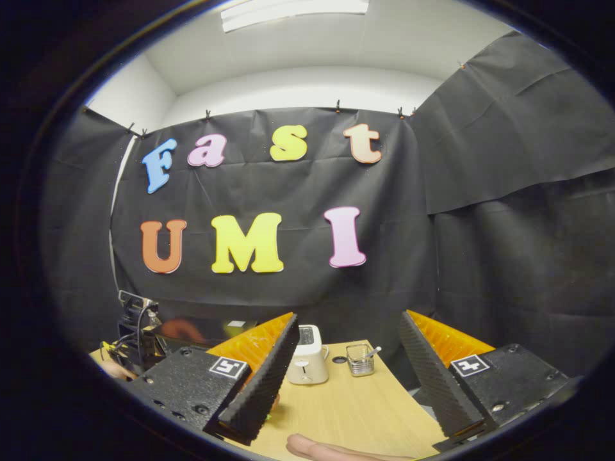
Checking: how far is the toaster at (308, 361) from my camera right now? A rough figure will do. Somewhere near 46 centimetres.
Compute the depth of the point at (286, 132) in camera coordinates. A rough figure will do. That's 99 centimetres.
How far away does the point at (469, 111) sit from the point where this was shot? A rough figure will do. Close to 51 centimetres.
What's the spatial distance between the point at (286, 132) and the toaster at (308, 361)? A rough figure will do. Around 113 centimetres.
The point at (307, 342) is how far from the camera? A rough figure will do. About 55 centimetres.
Nearer to camera: the point at (298, 145), or the point at (315, 366)? Closer: the point at (315, 366)
From the point at (469, 111), how far is the point at (315, 366)? A rough figure will do. Looks like 121 centimetres.
